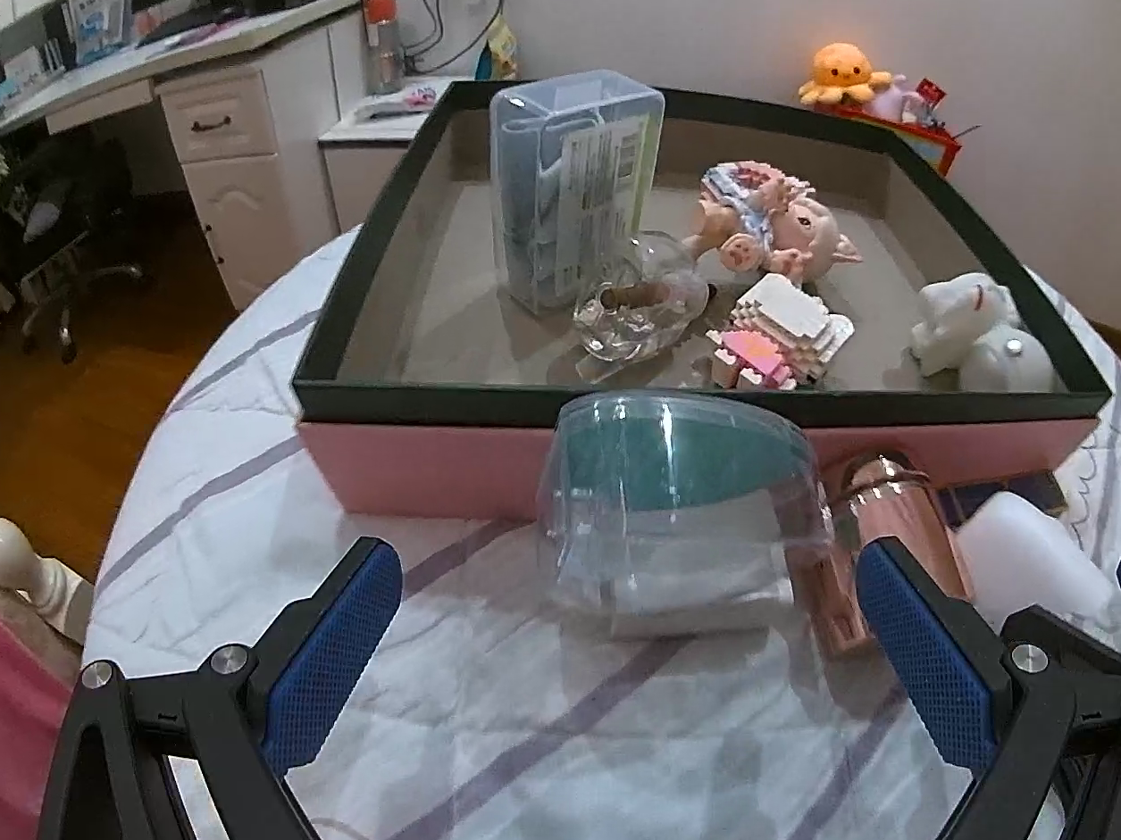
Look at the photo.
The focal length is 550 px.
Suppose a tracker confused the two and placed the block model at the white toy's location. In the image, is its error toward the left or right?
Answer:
right
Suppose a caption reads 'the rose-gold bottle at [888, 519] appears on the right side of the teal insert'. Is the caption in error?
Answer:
no
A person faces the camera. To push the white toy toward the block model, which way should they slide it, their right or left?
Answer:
right
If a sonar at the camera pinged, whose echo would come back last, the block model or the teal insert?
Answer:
the block model
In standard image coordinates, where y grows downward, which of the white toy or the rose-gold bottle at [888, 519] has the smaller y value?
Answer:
the white toy
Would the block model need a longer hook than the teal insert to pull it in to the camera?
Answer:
yes
